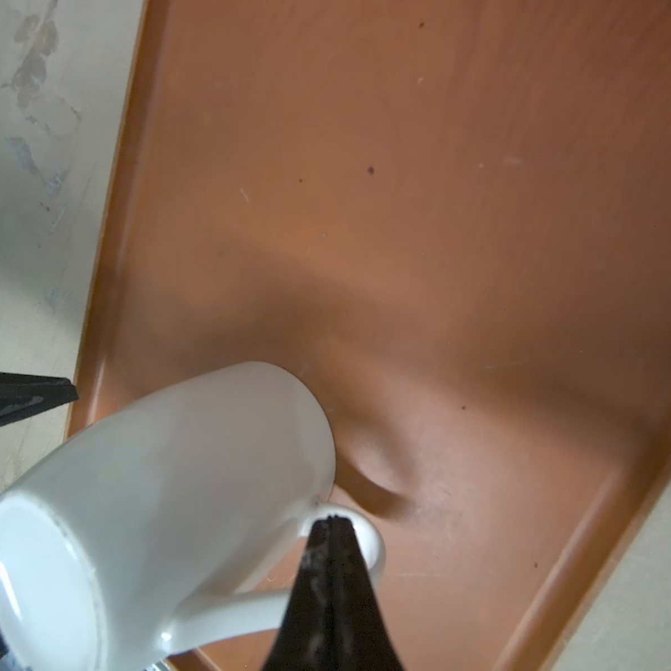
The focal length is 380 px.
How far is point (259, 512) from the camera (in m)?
0.122
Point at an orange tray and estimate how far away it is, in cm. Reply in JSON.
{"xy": [495, 213], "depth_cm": 13.8}
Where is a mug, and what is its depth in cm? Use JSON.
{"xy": [160, 513], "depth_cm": 10.2}
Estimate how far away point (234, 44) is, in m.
0.178
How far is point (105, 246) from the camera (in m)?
0.215
